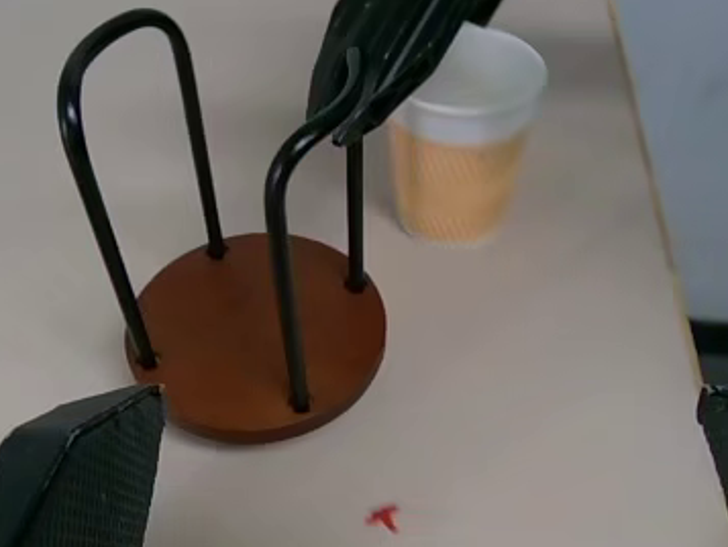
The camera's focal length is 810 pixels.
Operator: What is the distance between the camera and pixel [380, 462]? A rough figure will do.
Robot: around 311 mm
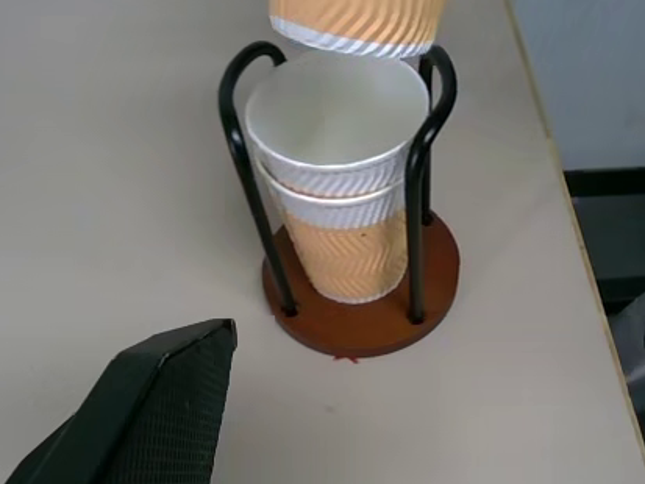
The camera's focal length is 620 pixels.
Operator: What is the distance between the camera and pixel [497, 66]? A rough figure will do.
Robot: around 413 mm
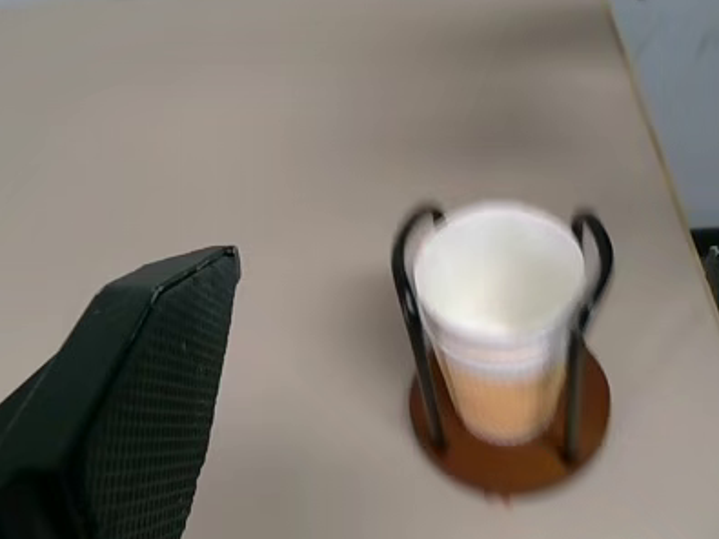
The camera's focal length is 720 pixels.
Operator: What is the distance between the camera and pixel [466, 536]? A rough figure will do.
Robot: around 342 mm
